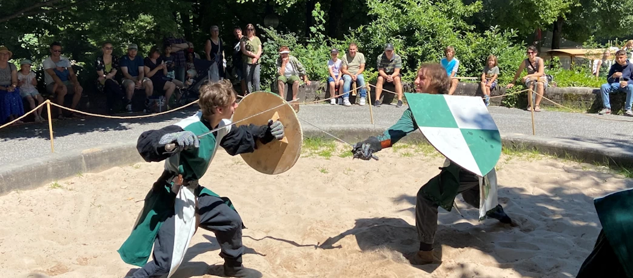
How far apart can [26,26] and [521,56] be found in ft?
33.5

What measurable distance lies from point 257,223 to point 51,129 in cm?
303

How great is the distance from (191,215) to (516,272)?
6.90 ft

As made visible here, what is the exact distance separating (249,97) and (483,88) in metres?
8.93

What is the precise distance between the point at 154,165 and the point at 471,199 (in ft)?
12.6

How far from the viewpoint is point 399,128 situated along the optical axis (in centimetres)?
380

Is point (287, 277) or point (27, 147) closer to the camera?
point (287, 277)

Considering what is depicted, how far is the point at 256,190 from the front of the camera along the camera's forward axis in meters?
5.69

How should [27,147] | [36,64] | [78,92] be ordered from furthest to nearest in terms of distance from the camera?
[36,64], [78,92], [27,147]

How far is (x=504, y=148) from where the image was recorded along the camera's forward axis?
23.3 ft

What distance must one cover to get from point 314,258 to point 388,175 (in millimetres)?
2308

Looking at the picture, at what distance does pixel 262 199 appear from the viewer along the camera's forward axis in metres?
5.44

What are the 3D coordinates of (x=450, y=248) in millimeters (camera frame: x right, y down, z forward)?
(986, 805, 4182)

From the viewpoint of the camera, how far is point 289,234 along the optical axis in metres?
4.56

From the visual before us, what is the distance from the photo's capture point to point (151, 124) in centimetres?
912

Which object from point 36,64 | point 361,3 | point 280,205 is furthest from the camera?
point 361,3

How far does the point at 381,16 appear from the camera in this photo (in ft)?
46.2

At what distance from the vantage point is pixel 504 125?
9331 millimetres

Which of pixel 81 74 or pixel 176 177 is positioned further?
pixel 81 74

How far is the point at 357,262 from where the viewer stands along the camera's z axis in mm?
4000

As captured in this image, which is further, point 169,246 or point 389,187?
point 389,187

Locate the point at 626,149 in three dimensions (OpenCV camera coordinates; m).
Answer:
(3.56, 0.13, 6.52)

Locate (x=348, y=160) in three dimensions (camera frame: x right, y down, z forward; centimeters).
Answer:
(38, 26, 685)
